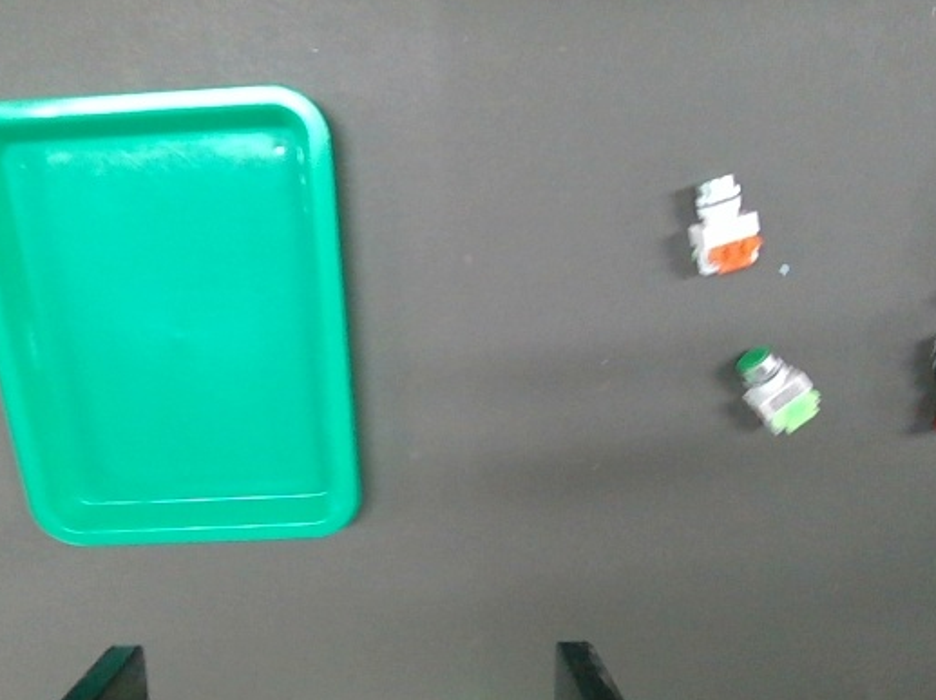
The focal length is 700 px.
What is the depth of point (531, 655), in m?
0.628
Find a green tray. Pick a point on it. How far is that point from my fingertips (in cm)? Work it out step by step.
Where the fingertips would meet: pixel (354, 690), depth ≈ 16.4 cm
Green tray: pixel (149, 232), depth ≈ 51.4 cm
Forward = object depth − fingertip depth = 51.4 − 16.4 = 35.0 cm
Right of the fingertips ≈ -17.3 cm
Down from the fingertips ≈ -20.4 cm
Distance = √(forward² + right² + down²) = √(35.0² + (-17.3)² + (-20.4)²) = 44.1 cm
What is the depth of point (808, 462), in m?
0.564
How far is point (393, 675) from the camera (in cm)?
63.9
